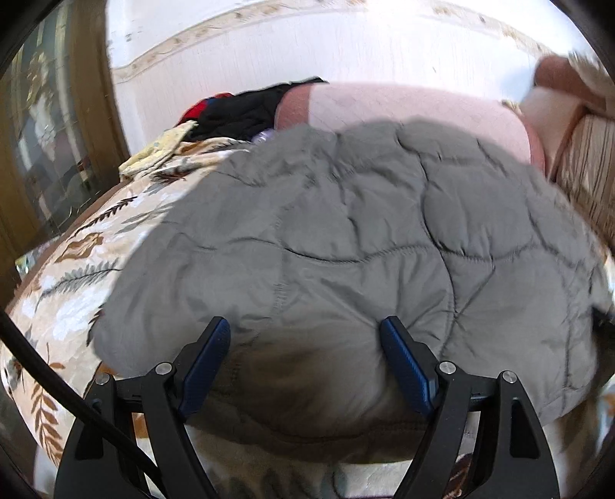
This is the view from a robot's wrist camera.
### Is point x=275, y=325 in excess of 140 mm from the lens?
no

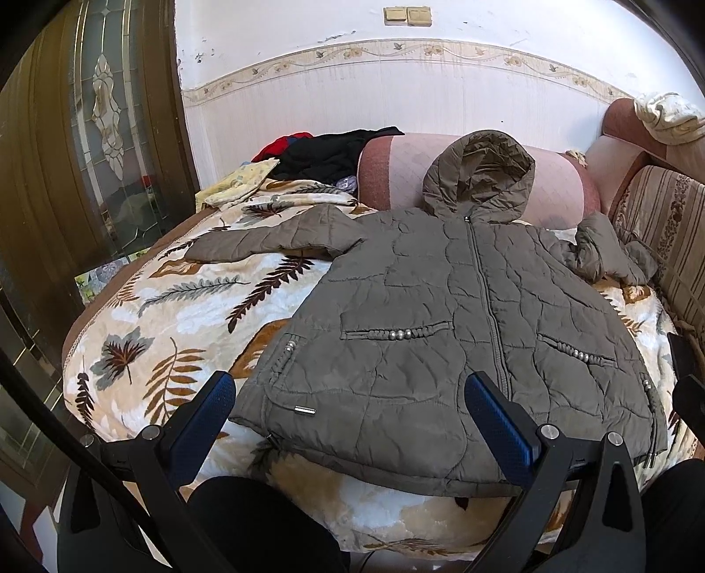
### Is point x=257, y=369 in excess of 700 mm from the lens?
no

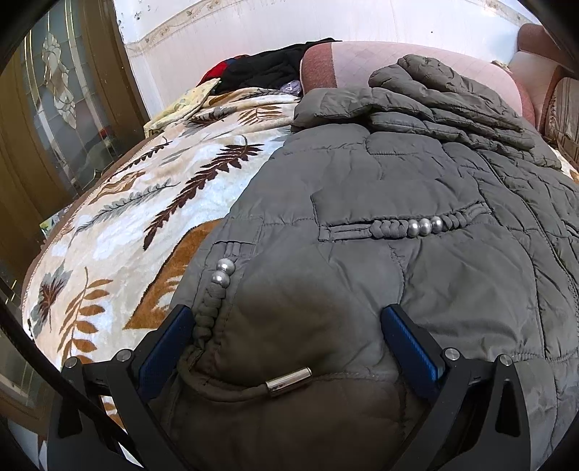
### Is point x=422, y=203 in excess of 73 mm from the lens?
yes

